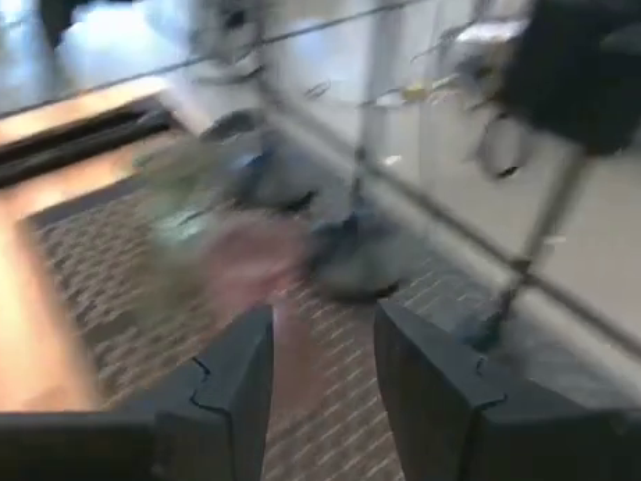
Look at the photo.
Estimate the camera's range to the point at x=118, y=295. Measure in feet. Number only. Answer: 0.8
Tell me: the point at x=580, y=334 or the point at x=631, y=192, which is nearer the camera? Answer: point at x=580, y=334
Which has the larger distance to the camera, the point at x=288, y=195 or the point at x=373, y=116? Answer: point at x=373, y=116
How far is the point at x=330, y=245 from me, looking through this camera (feet)? Number only. Answer: 0.9
Could you estimate how far the point at x=477, y=28 is from the camera (feet)? Number only. Answer: 8.9
Quick check: how far is the point at x=118, y=295 from the point at x=330, y=245 (feet)? Number only. Answer: 0.4
